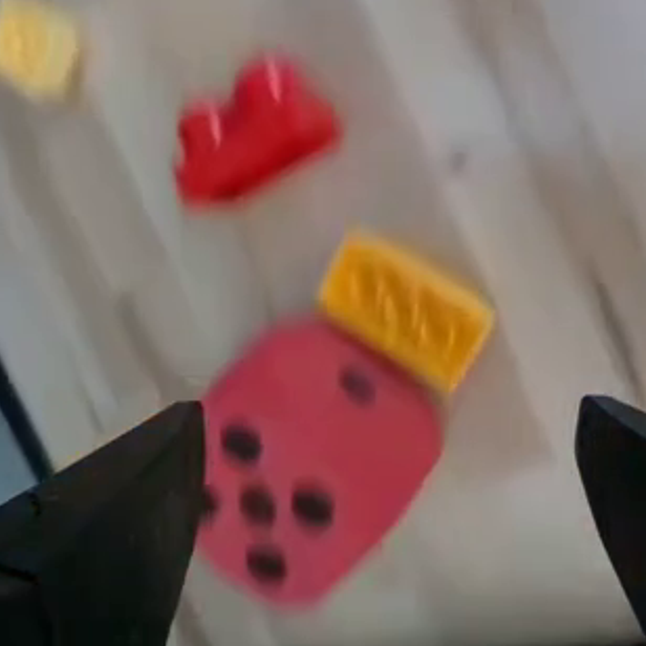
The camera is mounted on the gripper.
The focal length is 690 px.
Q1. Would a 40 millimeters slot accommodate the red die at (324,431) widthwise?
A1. No

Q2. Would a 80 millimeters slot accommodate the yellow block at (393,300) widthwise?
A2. Yes

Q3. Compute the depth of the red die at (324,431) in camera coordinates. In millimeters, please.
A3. 229 millimeters

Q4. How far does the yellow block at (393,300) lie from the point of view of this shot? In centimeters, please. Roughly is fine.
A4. 26 centimeters

